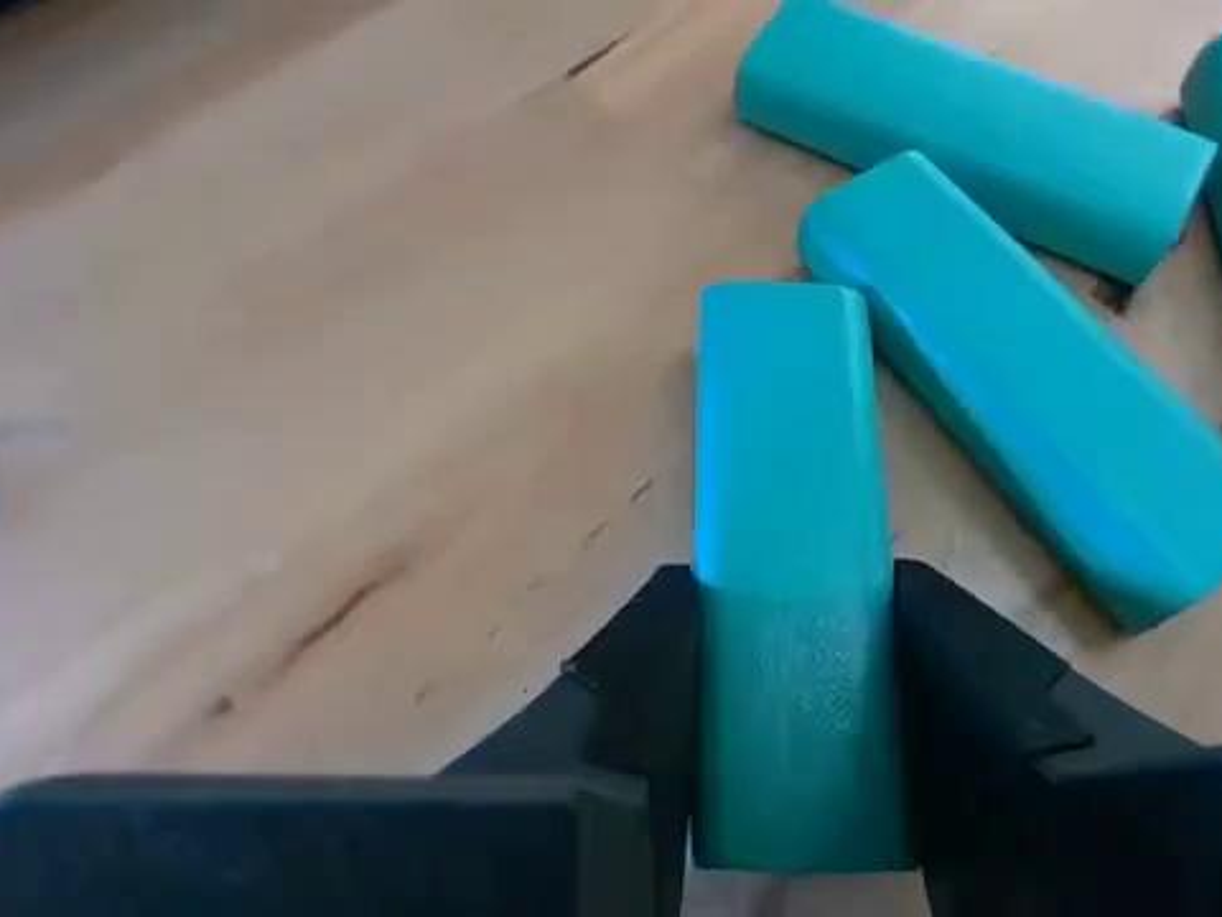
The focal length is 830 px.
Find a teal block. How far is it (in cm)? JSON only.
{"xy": [1134, 487], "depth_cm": 9.3}
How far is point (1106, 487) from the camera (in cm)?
9.3
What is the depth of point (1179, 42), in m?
0.14
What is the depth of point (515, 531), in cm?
11.1
